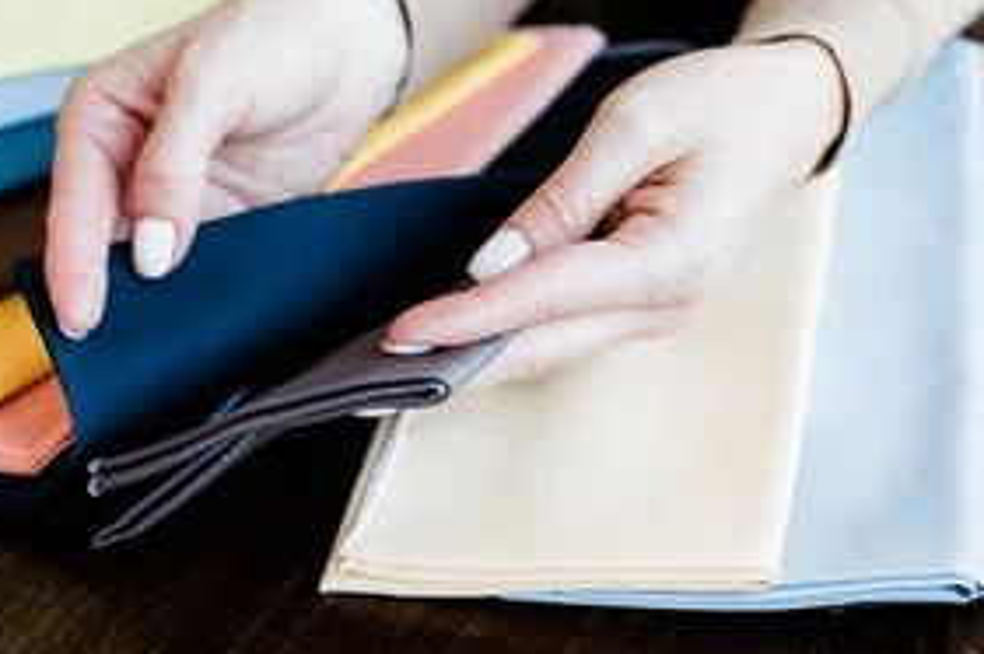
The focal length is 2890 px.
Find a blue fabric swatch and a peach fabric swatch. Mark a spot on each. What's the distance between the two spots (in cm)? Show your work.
Blue fabric swatch: at (894, 372), depth ≈ 80.4 cm
Peach fabric swatch: at (614, 452), depth ≈ 77.5 cm
Difference across the image ≈ 8.2 cm
Depth difference = 80.4 - 77.5 = 2.9 cm
Distance = sqrt(difference across the image^2 + depth difference^2) = sqrt(8.2^2 + 2.9^2) = 8.7 cm
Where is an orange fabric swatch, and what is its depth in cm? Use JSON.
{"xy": [397, 162], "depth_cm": 90.7}
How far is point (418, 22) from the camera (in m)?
0.90
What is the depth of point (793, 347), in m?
0.80
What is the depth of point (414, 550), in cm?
75.8
